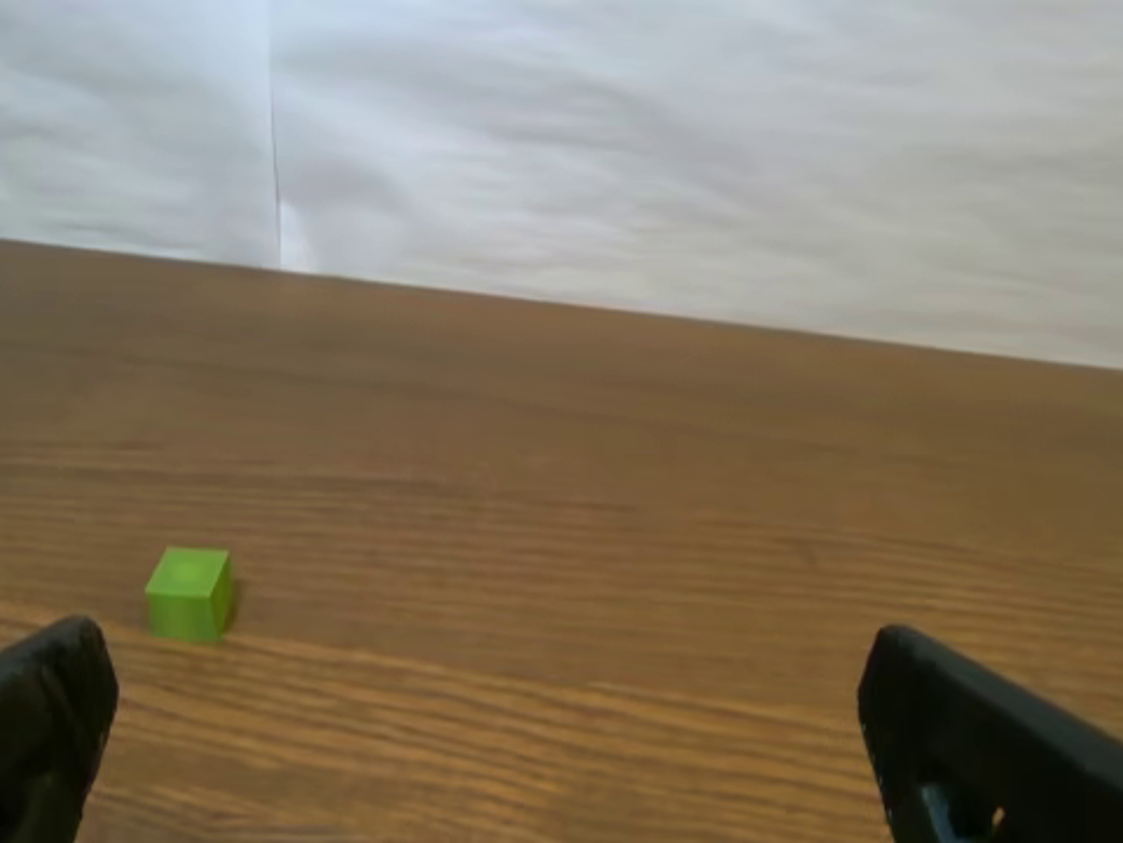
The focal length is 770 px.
Query: Quick one: is the green cube under 1 cm wide?
(1) Yes (2) No
Result: 2
Query: What is the distance between the camera and the green cube?
(1) 14.7 cm (2) 30.6 cm
Result: 2
